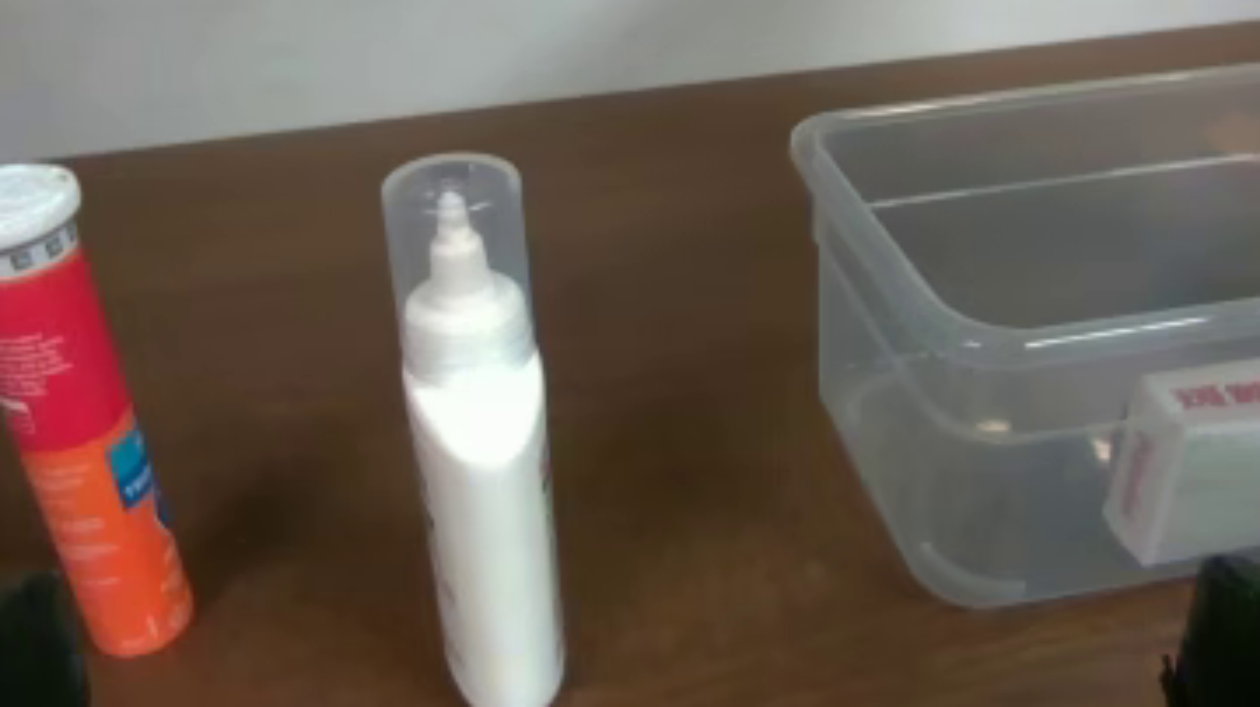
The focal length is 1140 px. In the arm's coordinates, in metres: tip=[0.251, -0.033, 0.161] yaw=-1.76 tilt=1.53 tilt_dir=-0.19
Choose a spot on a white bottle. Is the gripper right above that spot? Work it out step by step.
White bottle: pixel (470, 341)
Where the gripper would land: below the image
Offset right in the image ≈ -0.036 m
Offset up in the image ≈ 0.131 m
Image right, in the arm's axes = (cos(yaw), sin(yaw)) = (cos(-1.76), sin(-1.76)) = (-0.188, -0.982)
Image up, in the arm's axes = (-sin(yaw), cos(yaw)) = (0.982, -0.188)
Move = offset right × image right + offset up × image up = -0.036 × (-0.188, -0.982) + 0.131 × (0.982, -0.188) = (0.135, 0.011) m
Goal = tip + move = (0.251, -0.033) + (0.135, 0.011) = (0.386, -0.022) m
Length of the move = √(0.135² + 0.011²) = 0.135 m
Lined up (within 0.02 m)? 0.135 ≥ 0.02, so no
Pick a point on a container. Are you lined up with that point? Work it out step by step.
Container: pixel (1069, 225)
Where the gripper would land: below the image
Offset right in the image ≈ 0.147 m
Offset up in the image ≈ 0.280 m
Image right, in the arm's axes = (cos(yaw), sin(yaw)) = (cos(-1.76), sin(-1.76)) = (-0.188, -0.982)
Image up, in the arm's axes = (-sin(yaw), cos(yaw)) = (0.982, -0.188)
Move = offset right × image right + offset up × image up = 0.147 × (-0.188, -0.982) + 0.280 × (0.982, -0.188) = (0.247, -0.197) m
Goal = tip + move = (0.251, -0.033) + (0.247, -0.197) = (0.498, -0.230) m
Length of the move = √(0.247² + (-0.197)²) = 0.316 m
Lined up (within 0.02 m)? 0.316 ≥ 0.02, so no
